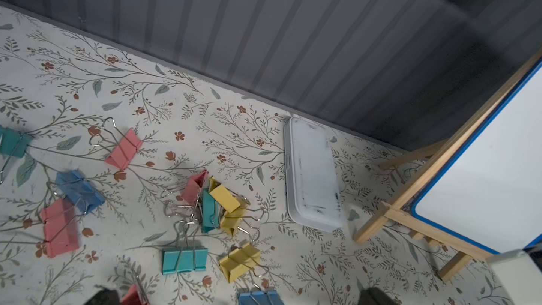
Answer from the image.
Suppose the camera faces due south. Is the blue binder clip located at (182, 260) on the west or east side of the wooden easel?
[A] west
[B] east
[B] east
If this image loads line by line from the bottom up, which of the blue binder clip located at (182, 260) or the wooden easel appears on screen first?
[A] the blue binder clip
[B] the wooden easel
[A] the blue binder clip
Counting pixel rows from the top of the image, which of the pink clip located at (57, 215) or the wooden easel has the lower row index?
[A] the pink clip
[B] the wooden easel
[B] the wooden easel
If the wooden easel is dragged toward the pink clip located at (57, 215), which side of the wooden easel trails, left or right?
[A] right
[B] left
[A] right
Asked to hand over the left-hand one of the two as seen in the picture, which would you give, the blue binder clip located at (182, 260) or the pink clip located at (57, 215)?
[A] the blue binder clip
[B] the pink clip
[B] the pink clip
